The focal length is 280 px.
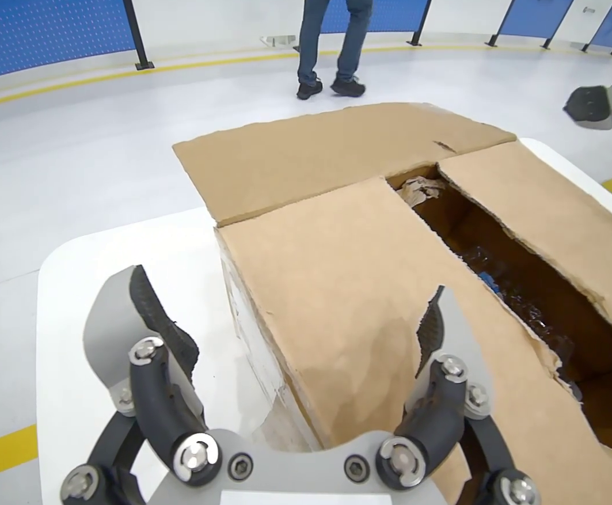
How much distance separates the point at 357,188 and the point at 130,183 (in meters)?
1.452

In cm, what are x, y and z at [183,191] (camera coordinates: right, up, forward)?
(-58.1, 29.1, 130.8)

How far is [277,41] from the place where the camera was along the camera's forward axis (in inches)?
102.33

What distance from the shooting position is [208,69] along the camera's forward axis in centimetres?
222.4

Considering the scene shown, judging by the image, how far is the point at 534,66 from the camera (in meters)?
3.373

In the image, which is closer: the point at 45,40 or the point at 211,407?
the point at 211,407

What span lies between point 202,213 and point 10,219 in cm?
134.5

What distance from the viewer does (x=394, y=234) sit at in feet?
0.529

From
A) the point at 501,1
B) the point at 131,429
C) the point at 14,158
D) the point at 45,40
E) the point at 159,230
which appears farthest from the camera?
the point at 501,1

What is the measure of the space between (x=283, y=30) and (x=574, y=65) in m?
4.179

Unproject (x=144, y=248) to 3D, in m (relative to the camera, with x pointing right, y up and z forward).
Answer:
(-0.200, 0.006, 0.332)

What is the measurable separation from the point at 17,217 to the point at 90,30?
1.633 meters

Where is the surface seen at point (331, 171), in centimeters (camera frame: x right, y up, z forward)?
(1.7, 5.4, 19.1)

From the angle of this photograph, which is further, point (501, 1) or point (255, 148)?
point (501, 1)

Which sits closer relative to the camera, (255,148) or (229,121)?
(255,148)

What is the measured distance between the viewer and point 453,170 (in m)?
0.216

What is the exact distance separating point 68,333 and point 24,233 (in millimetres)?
1235

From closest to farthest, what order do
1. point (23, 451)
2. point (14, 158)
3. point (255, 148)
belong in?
1. point (255, 148)
2. point (23, 451)
3. point (14, 158)

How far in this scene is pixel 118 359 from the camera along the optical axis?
7.5 centimetres

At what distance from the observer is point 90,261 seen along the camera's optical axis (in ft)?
1.024

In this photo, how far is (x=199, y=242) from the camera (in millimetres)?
350

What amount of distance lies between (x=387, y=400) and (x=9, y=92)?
296.8 centimetres

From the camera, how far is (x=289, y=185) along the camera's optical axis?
175 mm
